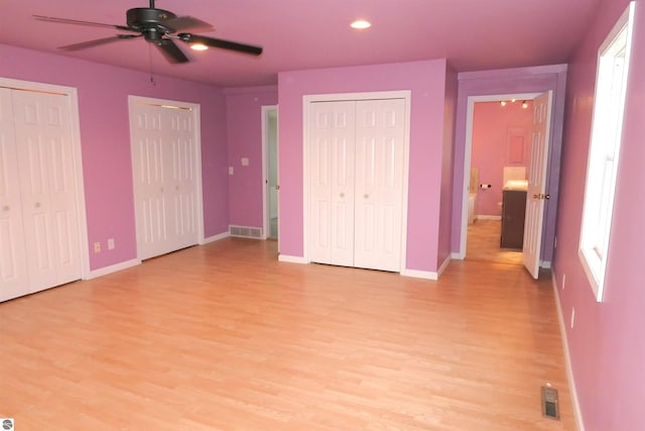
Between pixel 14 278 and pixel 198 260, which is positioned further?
pixel 198 260

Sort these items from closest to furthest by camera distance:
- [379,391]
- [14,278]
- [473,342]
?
[379,391]
[473,342]
[14,278]

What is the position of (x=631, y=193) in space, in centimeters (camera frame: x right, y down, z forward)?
(119, -9, 165)

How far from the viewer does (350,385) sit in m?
2.75

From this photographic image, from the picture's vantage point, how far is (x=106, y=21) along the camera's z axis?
3299 mm

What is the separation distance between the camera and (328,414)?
96.3 inches

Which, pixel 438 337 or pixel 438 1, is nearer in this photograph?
pixel 438 1

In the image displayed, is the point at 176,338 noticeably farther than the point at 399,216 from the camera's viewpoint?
No

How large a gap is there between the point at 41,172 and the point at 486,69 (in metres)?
5.11

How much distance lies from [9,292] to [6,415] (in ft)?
7.25

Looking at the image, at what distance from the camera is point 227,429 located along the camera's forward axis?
2.31 m

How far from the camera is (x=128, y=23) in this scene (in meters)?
2.32

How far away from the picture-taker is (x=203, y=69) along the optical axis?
525cm

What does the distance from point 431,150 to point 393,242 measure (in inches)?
45.6

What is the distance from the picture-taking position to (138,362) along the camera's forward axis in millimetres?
3029

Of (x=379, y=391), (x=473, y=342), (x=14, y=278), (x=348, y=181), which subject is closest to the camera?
(x=379, y=391)

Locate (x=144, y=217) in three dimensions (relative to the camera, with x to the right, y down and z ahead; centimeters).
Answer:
(-236, 3, 571)

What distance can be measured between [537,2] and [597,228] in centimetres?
152

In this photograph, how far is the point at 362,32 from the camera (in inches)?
140

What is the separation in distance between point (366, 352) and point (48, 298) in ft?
10.7

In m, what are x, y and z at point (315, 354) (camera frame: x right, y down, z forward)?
(-0.05, 1.02, 3.16)

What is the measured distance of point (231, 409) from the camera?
2.49m

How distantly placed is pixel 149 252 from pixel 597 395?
5.28 metres
